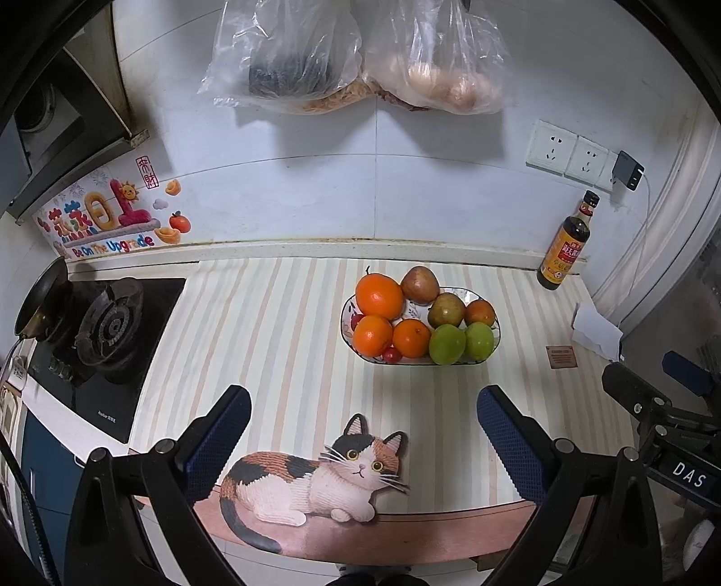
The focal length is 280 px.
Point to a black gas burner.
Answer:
(110, 328)

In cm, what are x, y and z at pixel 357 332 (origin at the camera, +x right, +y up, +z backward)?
(-0.6, -4.0, -41.6)

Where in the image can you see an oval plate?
(470,296)

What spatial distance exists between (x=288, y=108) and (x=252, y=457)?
1.701 ft

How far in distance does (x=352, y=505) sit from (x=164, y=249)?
73.0 centimetres

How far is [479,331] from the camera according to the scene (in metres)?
0.408

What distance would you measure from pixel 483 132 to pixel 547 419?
0.500 metres

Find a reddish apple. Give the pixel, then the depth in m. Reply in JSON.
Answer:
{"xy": [420, 283], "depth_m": 0.452}

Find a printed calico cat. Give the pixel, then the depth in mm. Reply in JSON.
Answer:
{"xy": [315, 478], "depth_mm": 344}

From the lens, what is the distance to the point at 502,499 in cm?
30.5

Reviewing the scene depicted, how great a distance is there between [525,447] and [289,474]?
38.1cm

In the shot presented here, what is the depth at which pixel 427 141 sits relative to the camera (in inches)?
15.27

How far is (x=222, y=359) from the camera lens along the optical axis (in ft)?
1.506

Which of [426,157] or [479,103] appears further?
[426,157]

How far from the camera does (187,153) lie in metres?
0.395

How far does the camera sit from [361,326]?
41.7 centimetres

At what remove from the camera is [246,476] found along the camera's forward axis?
1.112 feet

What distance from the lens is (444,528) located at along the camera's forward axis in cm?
29.0

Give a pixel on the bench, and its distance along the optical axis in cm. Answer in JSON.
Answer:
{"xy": [280, 342], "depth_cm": 48.2}

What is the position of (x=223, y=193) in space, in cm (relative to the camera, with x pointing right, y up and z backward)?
(-28.0, 23.0, -48.0)

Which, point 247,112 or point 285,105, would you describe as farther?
point 247,112

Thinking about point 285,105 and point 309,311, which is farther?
point 309,311
